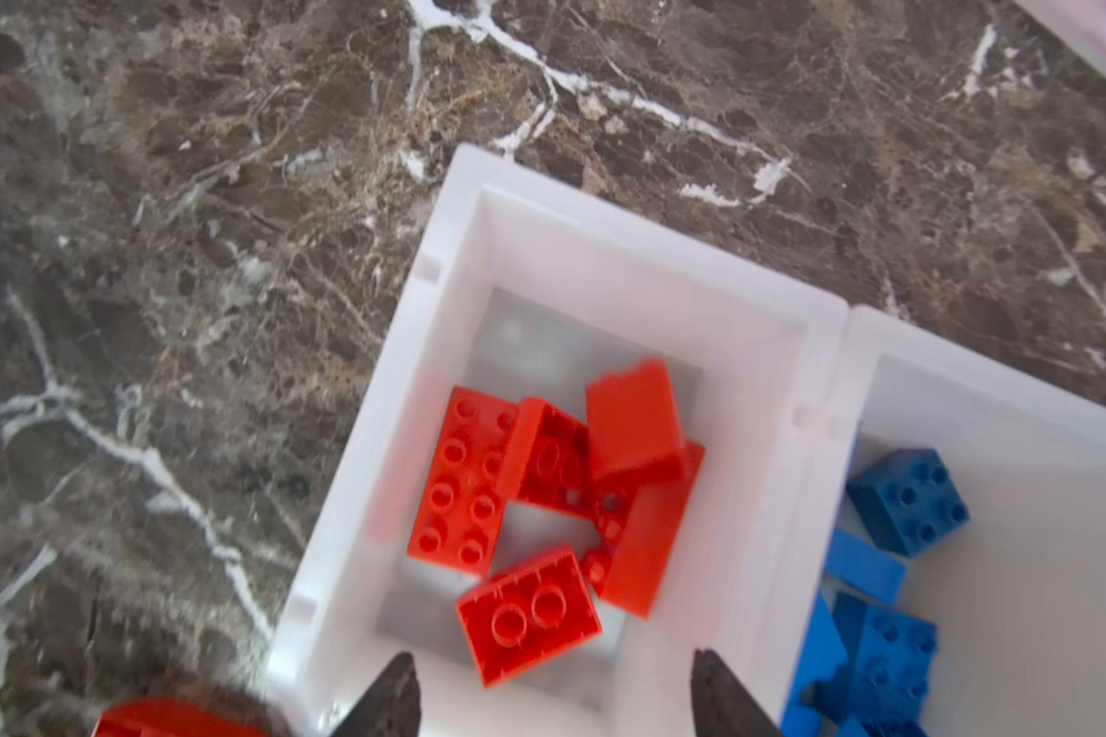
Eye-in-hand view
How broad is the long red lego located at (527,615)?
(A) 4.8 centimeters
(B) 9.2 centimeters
A
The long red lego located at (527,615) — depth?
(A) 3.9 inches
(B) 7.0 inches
B
